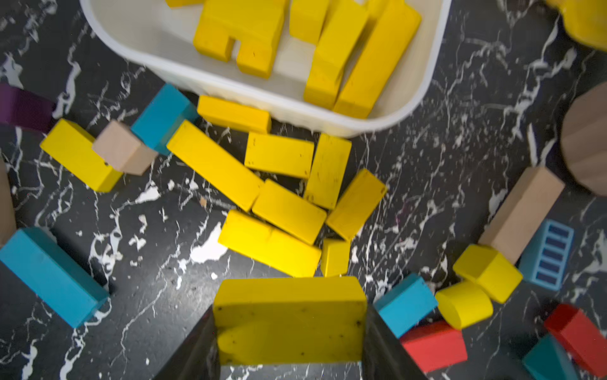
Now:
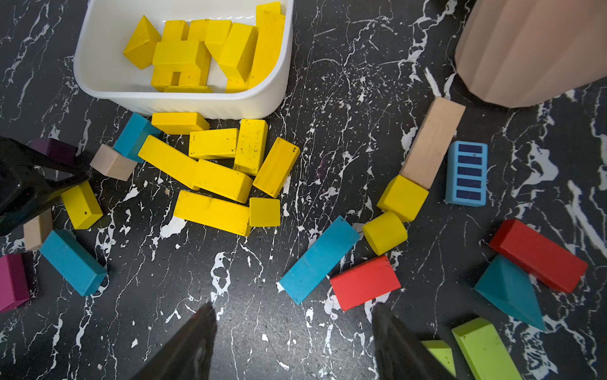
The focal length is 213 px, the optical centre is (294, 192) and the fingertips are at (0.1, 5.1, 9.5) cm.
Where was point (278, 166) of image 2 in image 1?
[361, 207]
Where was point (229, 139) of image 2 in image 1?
[302, 156]
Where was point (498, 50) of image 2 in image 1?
out of view
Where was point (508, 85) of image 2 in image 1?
out of view
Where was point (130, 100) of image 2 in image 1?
[174, 74]
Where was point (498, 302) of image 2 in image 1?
out of view
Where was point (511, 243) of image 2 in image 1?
[570, 332]
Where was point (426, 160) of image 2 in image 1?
[517, 235]
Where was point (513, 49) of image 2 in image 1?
out of view
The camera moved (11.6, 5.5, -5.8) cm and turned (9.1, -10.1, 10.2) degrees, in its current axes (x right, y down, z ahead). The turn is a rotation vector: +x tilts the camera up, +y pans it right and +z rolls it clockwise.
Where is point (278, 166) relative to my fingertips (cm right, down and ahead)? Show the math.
Same point in image 1: (361, 207)
Lens distortion: small
Corrected for the turn = (361, 207) rotated by (-9.1, 10.1, -10.2) degrees = (412, 227)
Parallax in x = 412 − 278 = 134 px
Pixels from centre = 412 − 294 = 118 px
Depth = (focal length × move right − pixels from centre × move ahead) ÷ parallax = (213 × 11.6 − 118 × (-5.8)) ÷ 134 = (2470.8 − (-684.4)) ÷ 134 = 3155.2 ÷ 134 = 23.5 cm
Right of the camera ≈ -1.7 cm
Down from the camera ≈ -2.7 cm
From the fingertips = (right, down, depth) − fingertips = (-1.7, -2.7, 23.5) − (0.1, 5.1, 9.5) = (-1.8, -7.8, 14.0) cm
Between the fingers? no
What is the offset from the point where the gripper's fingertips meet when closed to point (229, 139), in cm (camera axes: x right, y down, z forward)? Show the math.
Same point in image 1: (302, 156)
Lens distortion: small
Corrected for the turn = (302, 156) rotated by (-9.1, 10.1, -10.2) degrees = (336, 185)
Parallax in x = 336 − 229 = 107 px
Pixels from centre = 336 − 294 = 42 px
Depth = (focal length × move right − pixels from centre × move ahead) ÷ parallax = (213 × 11.6 − 42 × (-5.8)) ÷ 107 = (2470.8 − (-243.6)) ÷ 107 = 2714.4 ÷ 107 = 25.4 cm
Right of the camera ≈ -7.8 cm
Down from the camera ≈ -5.9 cm
From the fingertips = (right, down, depth) − fingertips = (-7.8, -5.9, 25.4) − (0.1, 5.1, 9.5) = (-7.9, -11.0, 15.9) cm
Between the fingers? no
